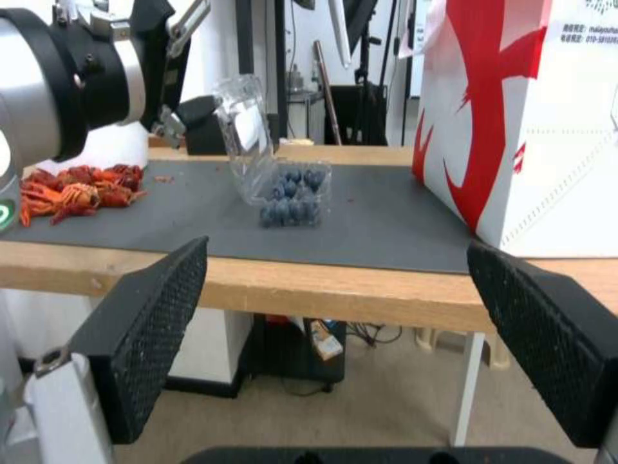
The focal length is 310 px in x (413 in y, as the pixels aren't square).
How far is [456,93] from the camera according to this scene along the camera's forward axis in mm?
377

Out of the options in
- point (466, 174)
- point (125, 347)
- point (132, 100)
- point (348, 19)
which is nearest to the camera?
point (125, 347)

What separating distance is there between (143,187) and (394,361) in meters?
1.155

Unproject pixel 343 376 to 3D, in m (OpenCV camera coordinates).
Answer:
(0.130, 0.424, 1.230)

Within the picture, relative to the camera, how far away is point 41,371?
0.064m

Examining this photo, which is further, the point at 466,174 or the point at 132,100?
the point at 466,174

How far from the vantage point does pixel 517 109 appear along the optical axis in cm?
28.3

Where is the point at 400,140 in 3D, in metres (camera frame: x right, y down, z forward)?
(0.794, -0.611, 2.742)

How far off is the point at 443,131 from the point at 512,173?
13.7 cm

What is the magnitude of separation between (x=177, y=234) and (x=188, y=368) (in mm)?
998

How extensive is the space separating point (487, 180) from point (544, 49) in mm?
100

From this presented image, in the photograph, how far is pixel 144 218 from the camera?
426mm

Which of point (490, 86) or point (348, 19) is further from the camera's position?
point (348, 19)

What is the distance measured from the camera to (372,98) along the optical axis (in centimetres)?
197.6

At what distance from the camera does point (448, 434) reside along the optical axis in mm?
1086

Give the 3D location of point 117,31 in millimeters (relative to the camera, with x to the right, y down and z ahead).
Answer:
(-149, -116, 238)

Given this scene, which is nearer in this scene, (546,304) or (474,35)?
(546,304)

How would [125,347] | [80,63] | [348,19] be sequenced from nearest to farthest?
1. [125,347]
2. [80,63]
3. [348,19]

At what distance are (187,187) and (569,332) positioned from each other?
1.824 feet

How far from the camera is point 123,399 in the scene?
0.071m

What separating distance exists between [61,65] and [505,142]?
1.198 ft

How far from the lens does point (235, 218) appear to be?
1.380ft

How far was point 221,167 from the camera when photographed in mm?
678
